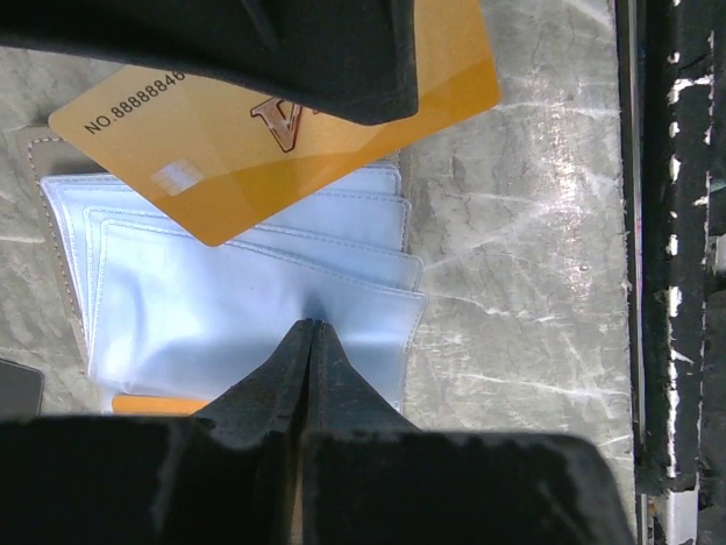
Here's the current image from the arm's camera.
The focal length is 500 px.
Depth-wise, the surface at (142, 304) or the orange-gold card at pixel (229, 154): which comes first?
It looks like the orange-gold card at pixel (229, 154) is nearer.
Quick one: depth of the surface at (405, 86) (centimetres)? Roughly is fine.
Roughly 10 centimetres from the viewpoint.
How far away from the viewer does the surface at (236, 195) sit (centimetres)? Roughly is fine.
That's 12 centimetres.
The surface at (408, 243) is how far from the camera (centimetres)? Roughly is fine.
15 centimetres, roughly.
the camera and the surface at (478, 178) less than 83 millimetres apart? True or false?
False
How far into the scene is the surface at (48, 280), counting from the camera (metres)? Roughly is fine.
Roughly 0.15 metres from the viewpoint.
